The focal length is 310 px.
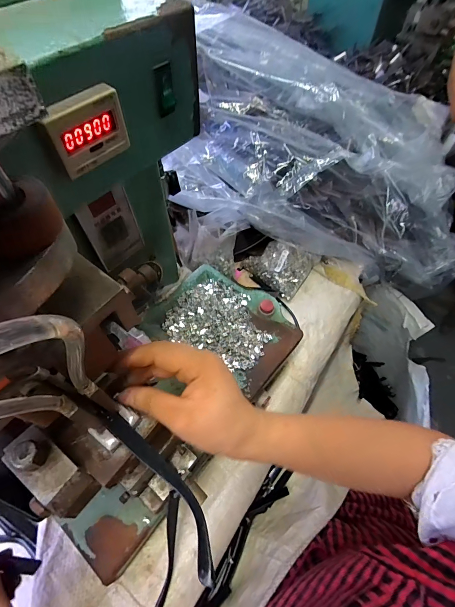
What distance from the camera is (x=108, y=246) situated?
31.7cm

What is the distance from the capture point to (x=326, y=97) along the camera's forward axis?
69.0cm

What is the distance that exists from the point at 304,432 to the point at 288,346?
179mm

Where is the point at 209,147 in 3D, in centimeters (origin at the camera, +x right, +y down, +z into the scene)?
(-3.2, -27.7, 55.0)

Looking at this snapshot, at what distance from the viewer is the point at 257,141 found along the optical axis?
0.529 metres

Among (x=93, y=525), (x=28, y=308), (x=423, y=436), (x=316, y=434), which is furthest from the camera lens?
(x=93, y=525)

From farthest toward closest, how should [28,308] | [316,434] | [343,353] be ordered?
[343,353] > [316,434] > [28,308]

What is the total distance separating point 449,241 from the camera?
40.67 inches

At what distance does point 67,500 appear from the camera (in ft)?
0.766

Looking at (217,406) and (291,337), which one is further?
(291,337)

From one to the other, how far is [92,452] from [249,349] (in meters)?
0.244

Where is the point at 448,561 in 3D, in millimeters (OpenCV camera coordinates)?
(168, 195, 234)

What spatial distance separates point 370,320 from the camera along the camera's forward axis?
1109 mm

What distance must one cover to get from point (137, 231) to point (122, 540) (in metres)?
0.347

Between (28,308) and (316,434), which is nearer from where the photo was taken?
(28,308)

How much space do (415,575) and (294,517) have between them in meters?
0.242

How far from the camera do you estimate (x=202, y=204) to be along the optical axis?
556mm

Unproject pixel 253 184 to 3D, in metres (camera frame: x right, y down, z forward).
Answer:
(0.046, -0.210, 0.548)

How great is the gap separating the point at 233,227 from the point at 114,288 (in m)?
0.391

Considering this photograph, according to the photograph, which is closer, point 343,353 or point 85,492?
point 85,492

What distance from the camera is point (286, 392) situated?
0.489m

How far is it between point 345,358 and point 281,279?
0.357 metres

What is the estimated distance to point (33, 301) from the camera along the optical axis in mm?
145
